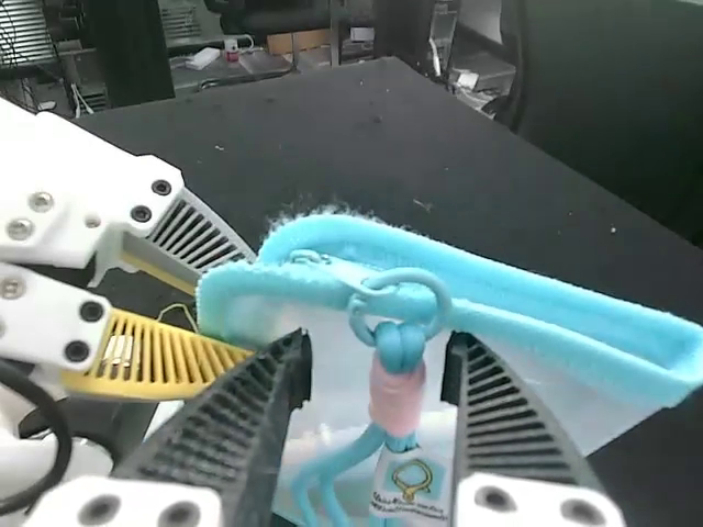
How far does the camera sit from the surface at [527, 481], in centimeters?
It's 7.5 centimeters away.
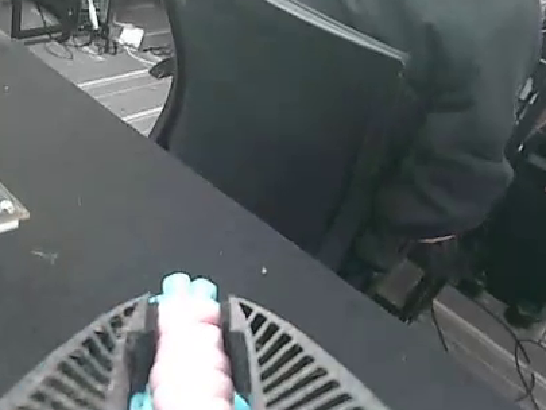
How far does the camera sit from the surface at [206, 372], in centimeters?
It's 11.8 centimeters away.
